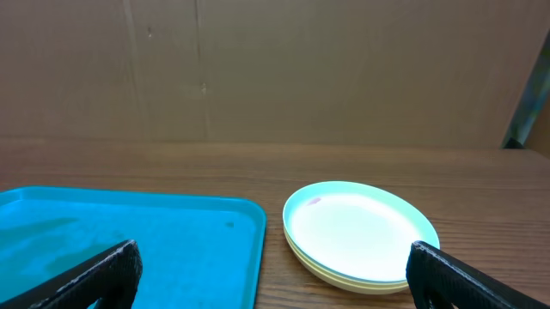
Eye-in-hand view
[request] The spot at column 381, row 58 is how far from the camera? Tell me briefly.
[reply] Estimated at 549 millimetres.
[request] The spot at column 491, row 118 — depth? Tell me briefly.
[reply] Around 583 millimetres.
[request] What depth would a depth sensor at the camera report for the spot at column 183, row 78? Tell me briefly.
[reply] It's roughly 590 millimetres from the lens.
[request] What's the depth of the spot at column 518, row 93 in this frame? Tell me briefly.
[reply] Estimated at 559 millimetres.
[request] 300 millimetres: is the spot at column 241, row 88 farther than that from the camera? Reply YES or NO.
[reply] YES
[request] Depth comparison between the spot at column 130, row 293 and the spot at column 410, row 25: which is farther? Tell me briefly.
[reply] The spot at column 410, row 25 is further.
